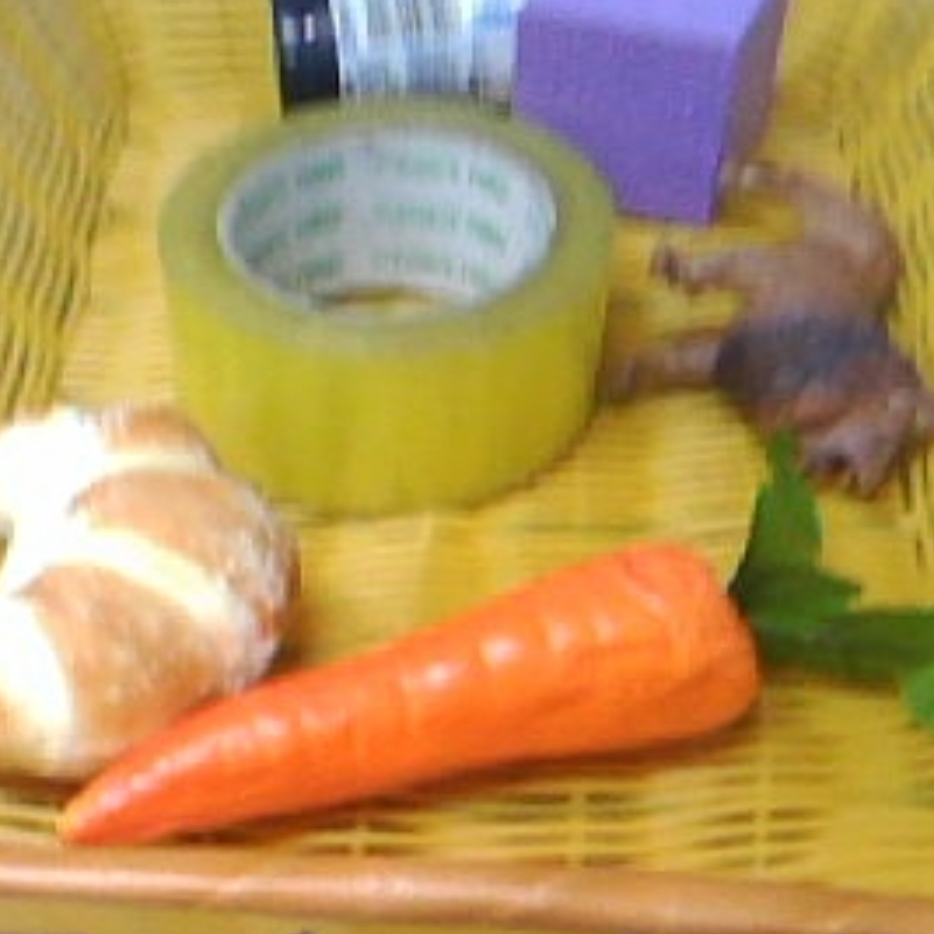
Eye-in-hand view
[request] Between the tape and the carrot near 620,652, which would min() with key set to pixel x return, the tape or the carrot?
A: the carrot B: the tape
[reply] B
[request] If the tape stays put and the carrot is nudged so they separate, which way is the carrot nudged, left or right, as the camera sees it?
A: right B: left
[reply] A
[request] If you index the photo as a matrix with rows counted from the top, does the purple block near 652,15 sit in an earlier row than the tape?
A: no B: yes
[reply] B
